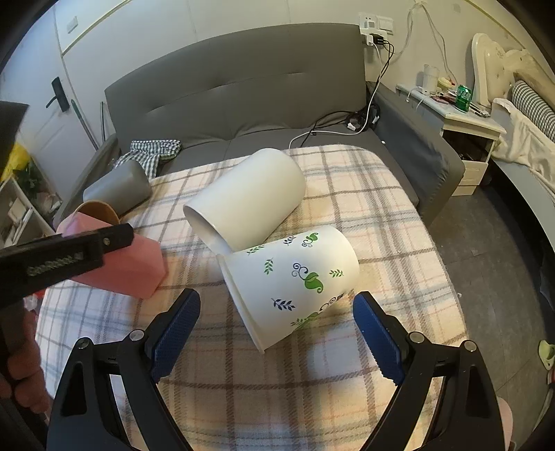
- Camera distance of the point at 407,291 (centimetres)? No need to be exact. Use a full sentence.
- In camera coordinates, the point at 407,291 has a depth of 15 centimetres.
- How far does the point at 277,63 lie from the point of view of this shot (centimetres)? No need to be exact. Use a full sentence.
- The camera sees the point at 277,63 at a depth of 61 centimetres.
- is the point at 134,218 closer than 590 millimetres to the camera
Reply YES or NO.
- YES
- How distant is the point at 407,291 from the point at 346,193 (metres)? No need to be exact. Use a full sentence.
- From the point at 346,193 to the point at 407,291 it is 0.13 metres.
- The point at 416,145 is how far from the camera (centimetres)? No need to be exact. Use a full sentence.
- Seen from the camera, the point at 416,145 lies at a depth of 48 centimetres.
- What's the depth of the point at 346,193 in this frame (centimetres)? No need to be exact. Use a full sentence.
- The point at 346,193 has a depth from the camera of 24 centimetres.
